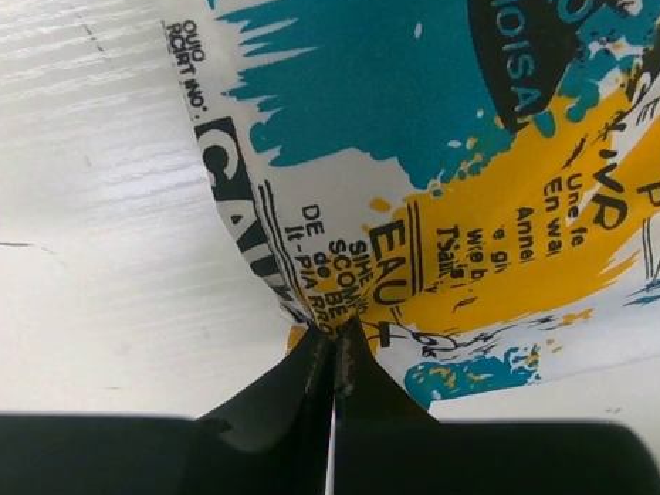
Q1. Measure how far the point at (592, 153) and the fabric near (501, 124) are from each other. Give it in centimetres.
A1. 2.7 centimetres.

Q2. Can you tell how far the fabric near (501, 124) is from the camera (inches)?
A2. 5.3 inches.

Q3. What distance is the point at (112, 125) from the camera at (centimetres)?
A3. 15.0 centimetres.

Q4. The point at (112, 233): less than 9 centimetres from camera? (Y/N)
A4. N.

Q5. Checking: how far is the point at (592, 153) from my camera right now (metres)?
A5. 0.139 metres.

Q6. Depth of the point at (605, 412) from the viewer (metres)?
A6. 0.261 metres.

